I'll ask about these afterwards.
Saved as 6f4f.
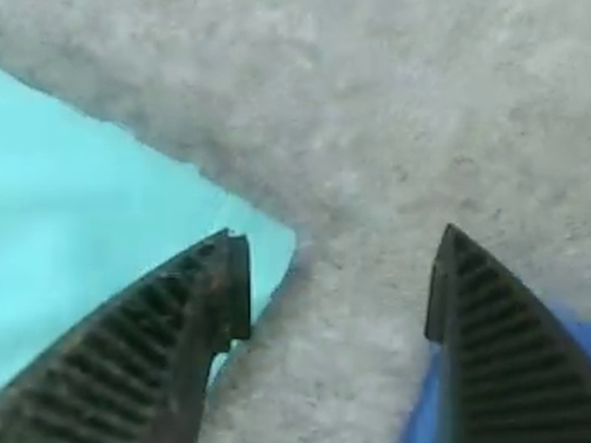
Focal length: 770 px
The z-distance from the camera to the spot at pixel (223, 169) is 17.5cm.
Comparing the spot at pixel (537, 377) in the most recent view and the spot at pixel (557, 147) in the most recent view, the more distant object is the spot at pixel (557, 147) in the most recent view.
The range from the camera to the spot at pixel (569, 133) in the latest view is 18.5cm.
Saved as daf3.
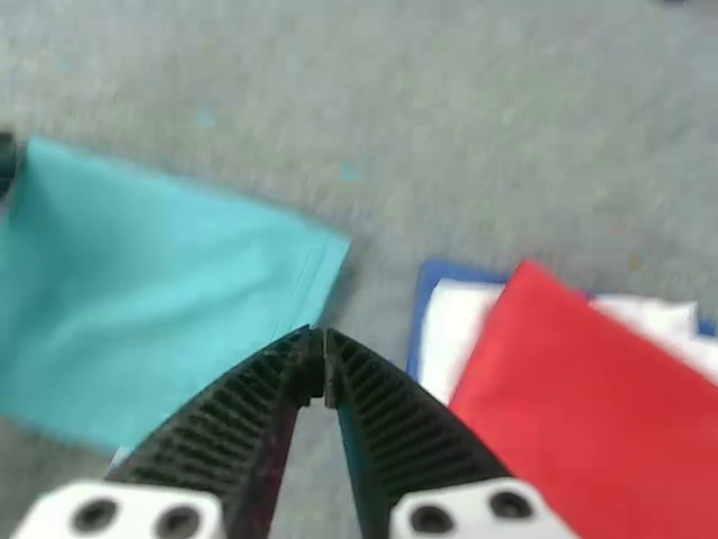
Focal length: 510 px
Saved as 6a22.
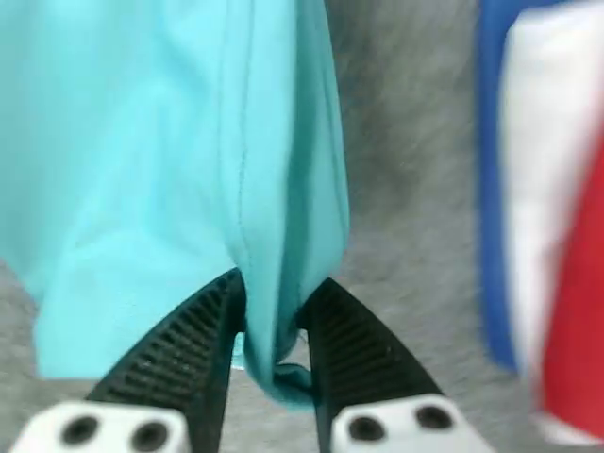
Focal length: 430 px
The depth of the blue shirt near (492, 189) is 15.6cm.
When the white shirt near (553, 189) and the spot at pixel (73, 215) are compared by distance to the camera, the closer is the white shirt near (553, 189).
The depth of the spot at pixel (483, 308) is 18.9cm.
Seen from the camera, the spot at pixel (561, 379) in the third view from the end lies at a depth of 9.9cm.
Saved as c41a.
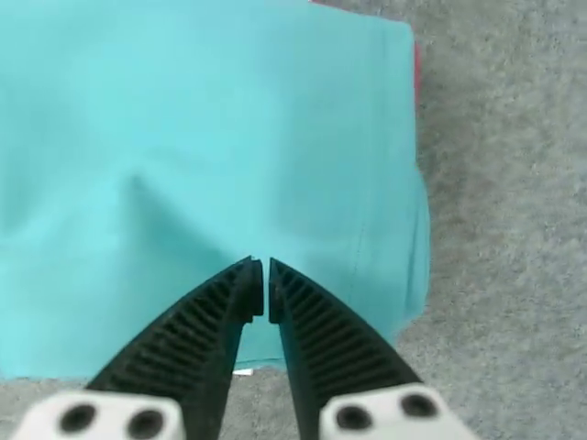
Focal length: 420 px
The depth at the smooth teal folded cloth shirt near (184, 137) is 16.3cm.
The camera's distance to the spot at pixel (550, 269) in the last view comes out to 24.7cm.
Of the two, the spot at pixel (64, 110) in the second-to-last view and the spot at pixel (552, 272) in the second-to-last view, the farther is the spot at pixel (64, 110) in the second-to-last view.
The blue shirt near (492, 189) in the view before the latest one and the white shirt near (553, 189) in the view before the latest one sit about 2.2cm from each other.
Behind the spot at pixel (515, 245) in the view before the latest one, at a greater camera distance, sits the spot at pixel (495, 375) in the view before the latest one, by 5.3cm.
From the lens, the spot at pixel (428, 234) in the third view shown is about 17.9cm away.
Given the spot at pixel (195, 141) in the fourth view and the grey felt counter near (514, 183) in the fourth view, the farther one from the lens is the grey felt counter near (514, 183) in the fourth view.
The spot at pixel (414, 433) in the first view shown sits 18.9cm from the camera.
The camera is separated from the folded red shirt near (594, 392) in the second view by 25.2cm.
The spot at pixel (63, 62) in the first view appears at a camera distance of 16.5cm.
